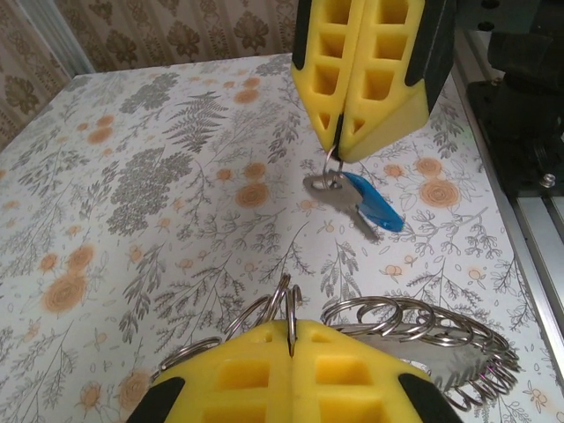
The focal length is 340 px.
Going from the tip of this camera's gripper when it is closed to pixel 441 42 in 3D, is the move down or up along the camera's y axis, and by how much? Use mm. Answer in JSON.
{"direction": "up", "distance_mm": 91}

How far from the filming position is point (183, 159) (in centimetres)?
46.3

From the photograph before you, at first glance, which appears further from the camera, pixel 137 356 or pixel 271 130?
pixel 271 130

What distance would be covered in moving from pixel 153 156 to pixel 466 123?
412 millimetres

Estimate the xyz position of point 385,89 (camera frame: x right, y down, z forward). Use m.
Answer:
(0.036, -0.044, 0.124)

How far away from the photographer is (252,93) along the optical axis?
543mm

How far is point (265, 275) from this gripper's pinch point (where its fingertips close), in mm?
235

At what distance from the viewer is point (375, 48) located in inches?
4.61

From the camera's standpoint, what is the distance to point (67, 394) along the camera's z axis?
28.3 centimetres

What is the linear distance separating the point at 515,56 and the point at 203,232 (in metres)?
0.35

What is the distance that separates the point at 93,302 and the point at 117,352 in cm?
6.6

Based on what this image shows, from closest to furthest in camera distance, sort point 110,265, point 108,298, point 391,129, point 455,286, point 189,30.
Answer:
point 391,129
point 455,286
point 108,298
point 110,265
point 189,30

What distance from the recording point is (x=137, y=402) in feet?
0.89

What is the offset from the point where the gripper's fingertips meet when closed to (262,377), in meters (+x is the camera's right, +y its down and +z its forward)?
(-0.007, 0.000, -0.022)

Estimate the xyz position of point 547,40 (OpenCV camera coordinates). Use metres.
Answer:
(0.219, -0.143, 0.284)

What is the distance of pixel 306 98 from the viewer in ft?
0.43

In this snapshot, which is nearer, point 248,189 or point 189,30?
point 248,189

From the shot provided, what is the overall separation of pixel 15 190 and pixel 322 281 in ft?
1.49

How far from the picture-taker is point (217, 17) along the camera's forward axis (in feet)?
2.09

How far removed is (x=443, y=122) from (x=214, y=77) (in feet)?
1.26

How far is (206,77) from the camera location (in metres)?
0.60

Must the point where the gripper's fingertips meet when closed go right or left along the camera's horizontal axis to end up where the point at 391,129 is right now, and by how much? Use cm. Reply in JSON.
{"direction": "right", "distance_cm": 3.8}

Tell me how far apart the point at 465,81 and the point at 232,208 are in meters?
0.37

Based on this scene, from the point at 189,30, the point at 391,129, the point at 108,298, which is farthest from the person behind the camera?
the point at 189,30

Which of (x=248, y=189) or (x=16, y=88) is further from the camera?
(x=16, y=88)

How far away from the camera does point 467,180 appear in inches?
14.23

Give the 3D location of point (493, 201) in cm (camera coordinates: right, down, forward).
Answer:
(20.8, -1.1, 33.9)
